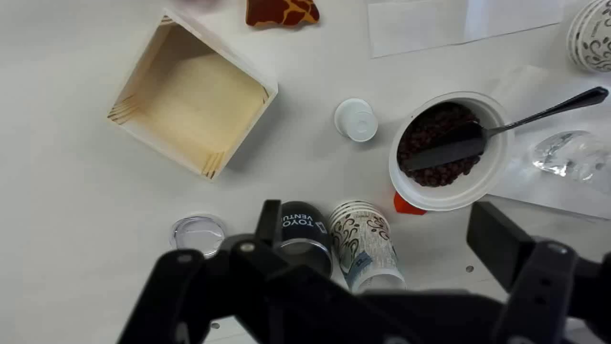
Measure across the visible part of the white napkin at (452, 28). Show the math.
Real size ≈ 19.7 cm
Endpoints: (369, 28), (530, 28)
Size in the image = 530 - 369 = 161 px
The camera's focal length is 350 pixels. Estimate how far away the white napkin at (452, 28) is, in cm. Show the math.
Depth = focal length × real size / size in the image = 350 × 19.7 / 161 = 42.8 cm
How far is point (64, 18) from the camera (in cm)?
37.9
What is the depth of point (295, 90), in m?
0.432
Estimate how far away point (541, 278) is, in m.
0.092
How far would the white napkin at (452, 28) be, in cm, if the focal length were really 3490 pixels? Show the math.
Depth = focal length × real size / size in the image = 3490 × 19.7 / 161 = 427.0 cm
